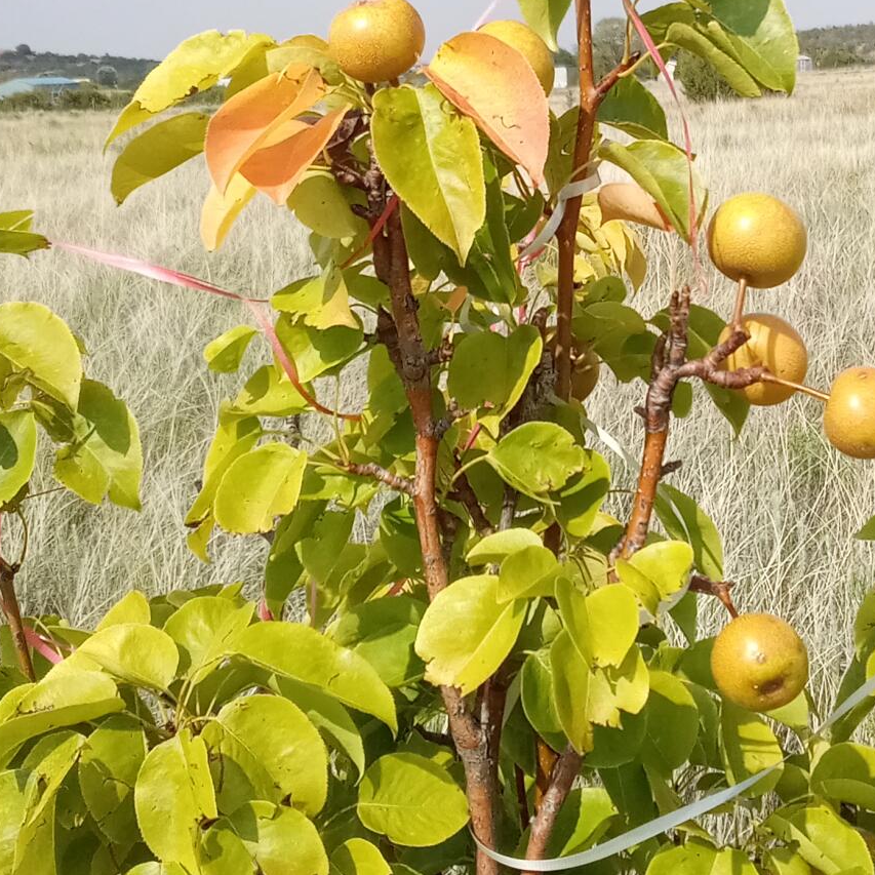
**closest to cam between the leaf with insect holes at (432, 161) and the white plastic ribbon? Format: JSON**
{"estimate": "leaf with insect holes"}

